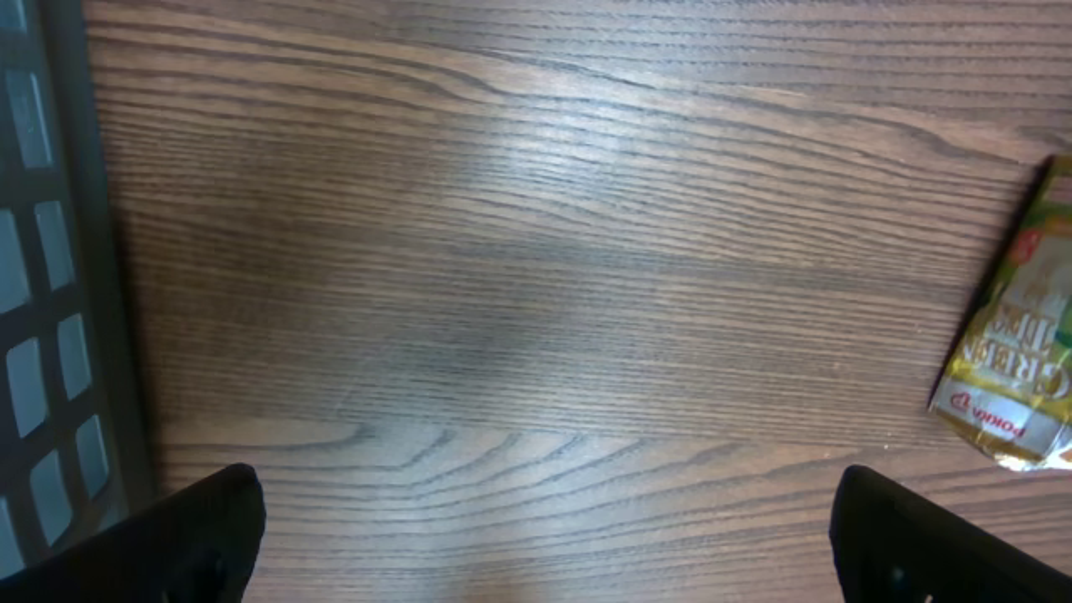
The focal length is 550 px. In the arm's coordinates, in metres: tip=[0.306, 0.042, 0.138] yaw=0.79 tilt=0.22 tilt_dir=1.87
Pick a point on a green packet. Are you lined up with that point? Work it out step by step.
Green packet: pixel (1002, 392)
Where the gripper would land: (501, 290)
Offset right in the picture: about 0.232 m
Offset up in the picture: about -0.045 m
Picture right, in the arm's axes = (cos(yaw), sin(yaw)) = (cos(0.79), sin(0.79)) = (0.704, 0.710)
Picture up, in the arm's axes = (-sin(yaw), cos(yaw)) = (-0.710, 0.704)
Move = offset right * picture right + offset up * picture up = 0.232 * (0.704, 0.710) + (-0.045) * (-0.710, 0.704) = (0.195, 0.133) m
Target = tip + move = (0.306, 0.042) + (0.195, 0.133) = (0.501, 0.175) m
Distance to move = sqrt(0.195^2 + 0.133^2) = 0.236 m
Lined up (within 0.02 m)? 0.236 >= 0.02, so no
